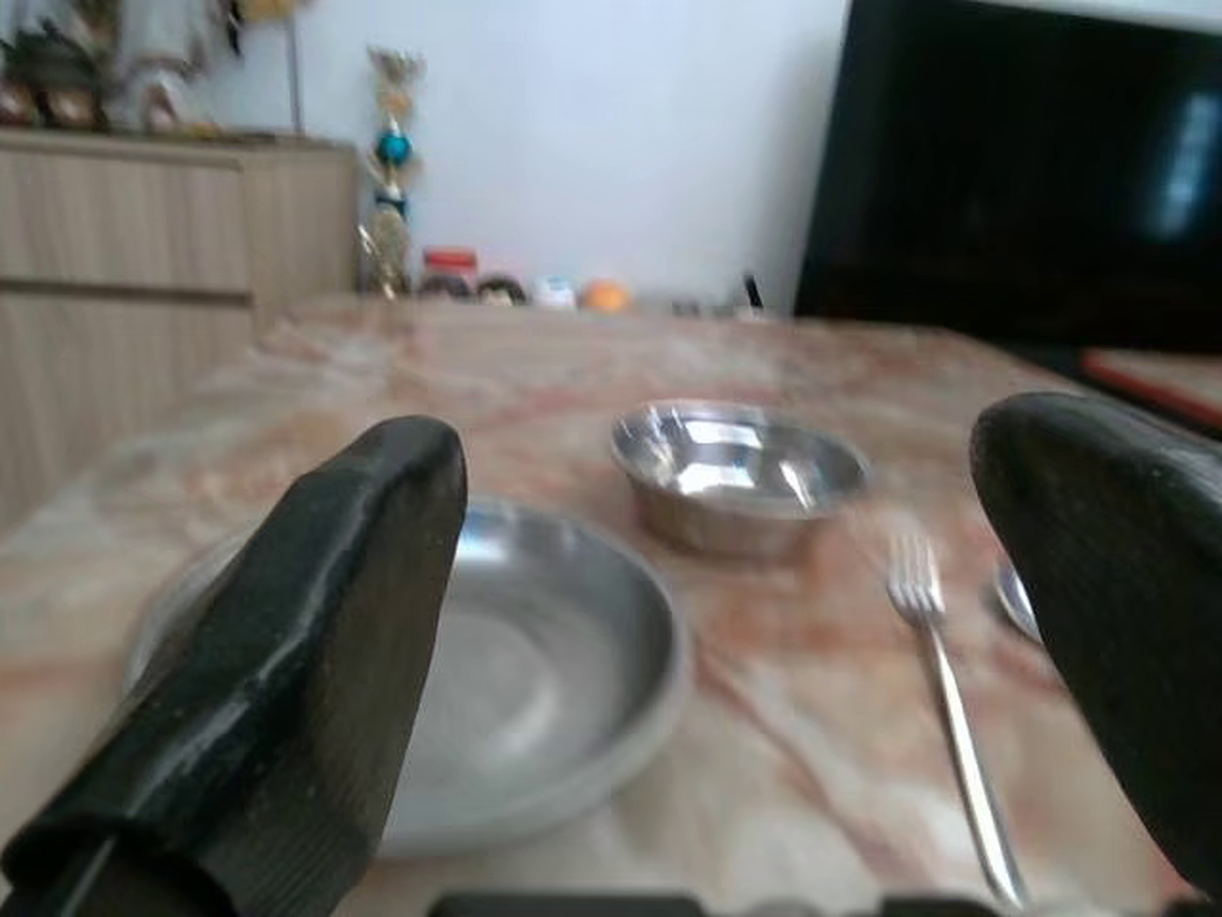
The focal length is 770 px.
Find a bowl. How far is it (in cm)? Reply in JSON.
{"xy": [736, 470], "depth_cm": 43.9}
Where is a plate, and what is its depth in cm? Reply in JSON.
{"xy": [516, 669], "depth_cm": 28.6}
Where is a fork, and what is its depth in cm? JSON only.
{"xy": [934, 650], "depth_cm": 31.9}
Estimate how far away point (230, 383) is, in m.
0.60
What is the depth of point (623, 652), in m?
0.30
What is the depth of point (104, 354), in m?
0.95
